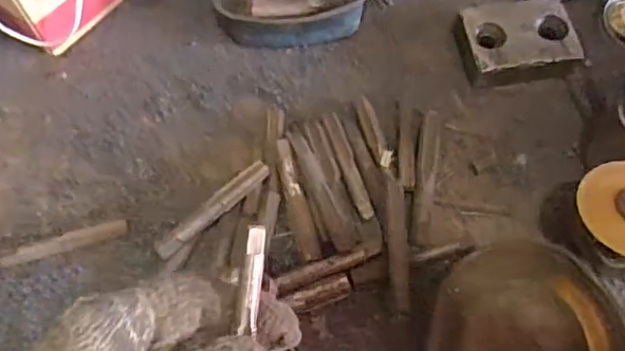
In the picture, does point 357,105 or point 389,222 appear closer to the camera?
point 389,222

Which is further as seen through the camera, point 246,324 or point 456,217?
point 456,217

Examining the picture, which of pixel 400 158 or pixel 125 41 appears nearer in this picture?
pixel 400 158

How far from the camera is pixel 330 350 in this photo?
449 mm

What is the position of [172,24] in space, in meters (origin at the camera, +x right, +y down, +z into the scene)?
(-0.135, -0.146, 0.580)

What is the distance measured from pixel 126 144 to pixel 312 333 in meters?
0.235

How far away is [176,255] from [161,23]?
0.792 feet

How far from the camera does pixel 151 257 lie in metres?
0.478

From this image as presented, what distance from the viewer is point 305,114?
1.751 ft

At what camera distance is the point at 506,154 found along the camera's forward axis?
508 mm

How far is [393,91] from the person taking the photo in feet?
1.780

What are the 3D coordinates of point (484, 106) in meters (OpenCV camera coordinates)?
(0.152, -0.061, 0.519)

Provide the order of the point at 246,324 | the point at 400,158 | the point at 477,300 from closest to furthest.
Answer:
1. the point at 246,324
2. the point at 477,300
3. the point at 400,158

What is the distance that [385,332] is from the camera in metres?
0.443

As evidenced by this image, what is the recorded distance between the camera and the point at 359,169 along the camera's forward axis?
504 millimetres

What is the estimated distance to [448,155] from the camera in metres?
0.514

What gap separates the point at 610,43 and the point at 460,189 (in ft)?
0.693

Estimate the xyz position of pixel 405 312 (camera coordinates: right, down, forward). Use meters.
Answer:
(0.070, 0.102, 0.446)

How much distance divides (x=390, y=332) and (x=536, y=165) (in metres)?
0.191

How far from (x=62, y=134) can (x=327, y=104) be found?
0.236 meters

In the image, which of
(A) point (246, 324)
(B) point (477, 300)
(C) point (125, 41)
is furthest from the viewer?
(C) point (125, 41)

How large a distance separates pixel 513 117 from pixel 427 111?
7.5 centimetres

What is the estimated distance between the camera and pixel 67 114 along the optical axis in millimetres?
544
